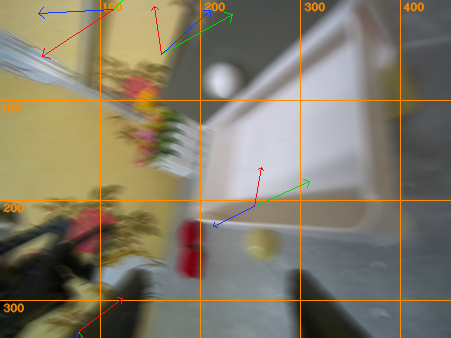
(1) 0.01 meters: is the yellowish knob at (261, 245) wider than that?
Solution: Yes
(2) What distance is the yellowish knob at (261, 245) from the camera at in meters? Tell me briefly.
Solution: Roughly 0.172 meters from the viewpoint.
